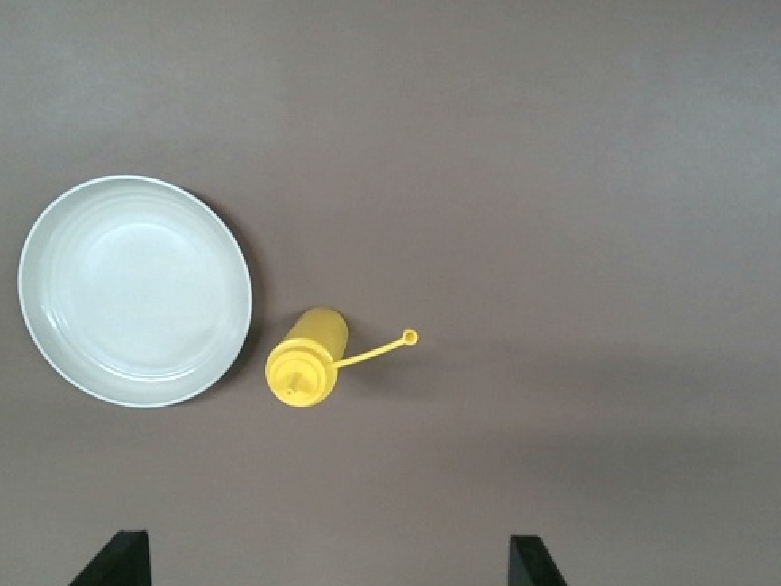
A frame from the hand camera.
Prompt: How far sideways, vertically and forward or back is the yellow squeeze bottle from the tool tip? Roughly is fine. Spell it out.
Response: Three centimetres to the left / one centimetre up / twenty-three centimetres forward.

